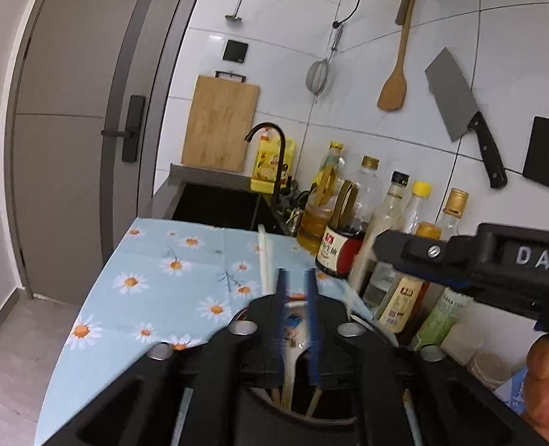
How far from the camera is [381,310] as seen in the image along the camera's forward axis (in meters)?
0.356

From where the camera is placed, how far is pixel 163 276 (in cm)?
42.5

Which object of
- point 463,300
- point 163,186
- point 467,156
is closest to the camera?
point 463,300

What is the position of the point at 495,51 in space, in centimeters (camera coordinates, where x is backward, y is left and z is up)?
(-25.2, -35.3, 27.7)

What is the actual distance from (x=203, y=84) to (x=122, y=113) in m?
0.366

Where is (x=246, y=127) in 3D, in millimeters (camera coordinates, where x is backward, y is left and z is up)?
(-1027, 119, 383)

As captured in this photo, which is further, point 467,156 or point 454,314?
point 467,156

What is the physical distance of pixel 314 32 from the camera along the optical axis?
0.919m

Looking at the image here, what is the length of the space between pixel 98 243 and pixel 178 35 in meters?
1.007

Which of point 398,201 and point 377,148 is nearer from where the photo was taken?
point 398,201

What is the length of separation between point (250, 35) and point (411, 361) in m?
1.150

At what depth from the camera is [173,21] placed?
2.632ft

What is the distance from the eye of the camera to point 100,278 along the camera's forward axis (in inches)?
14.30

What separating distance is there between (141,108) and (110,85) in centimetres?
19.5

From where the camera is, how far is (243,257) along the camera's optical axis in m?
0.558

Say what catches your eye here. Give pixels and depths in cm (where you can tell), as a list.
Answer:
- dark round utensil holder (297, 428)
- cleaver (462, 112): 33.2 cm
- white ceramic spoon (295, 328): 18.0 cm
- pale thin stick (265, 263): 54.0 cm

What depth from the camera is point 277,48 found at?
927mm

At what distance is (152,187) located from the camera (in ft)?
3.493
